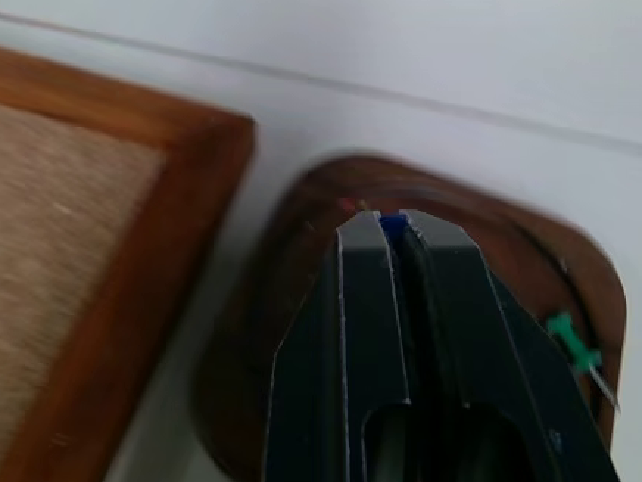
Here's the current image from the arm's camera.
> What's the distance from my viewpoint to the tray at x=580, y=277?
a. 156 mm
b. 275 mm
a
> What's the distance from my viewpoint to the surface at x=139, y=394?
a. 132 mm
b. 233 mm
a
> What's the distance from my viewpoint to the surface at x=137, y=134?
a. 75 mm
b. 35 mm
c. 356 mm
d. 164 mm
d
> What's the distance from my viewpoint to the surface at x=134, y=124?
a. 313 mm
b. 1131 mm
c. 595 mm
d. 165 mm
d
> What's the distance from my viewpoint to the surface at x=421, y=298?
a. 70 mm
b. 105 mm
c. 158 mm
a
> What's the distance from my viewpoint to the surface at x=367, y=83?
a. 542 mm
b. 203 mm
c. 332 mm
b
